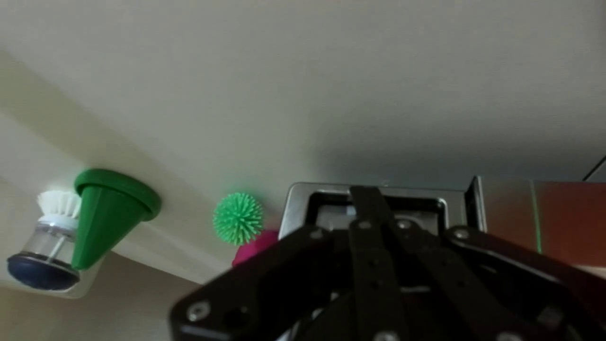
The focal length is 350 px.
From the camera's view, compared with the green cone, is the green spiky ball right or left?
right
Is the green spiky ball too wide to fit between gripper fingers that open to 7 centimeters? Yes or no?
no
